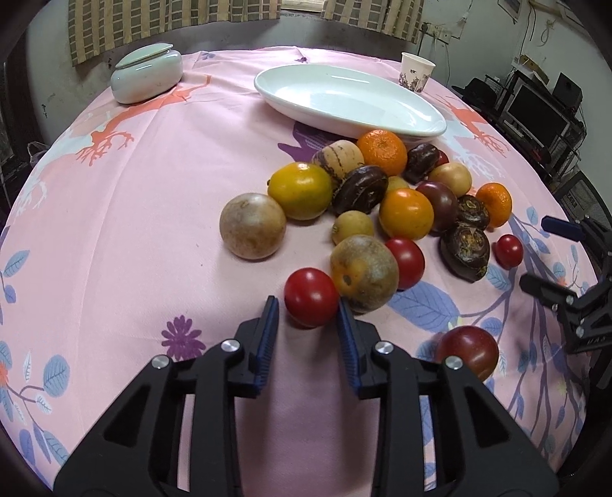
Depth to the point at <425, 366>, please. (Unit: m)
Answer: 0.070 meters.
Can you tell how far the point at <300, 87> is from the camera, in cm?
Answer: 29.4 centimeters.
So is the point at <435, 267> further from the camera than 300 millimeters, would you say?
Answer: No.
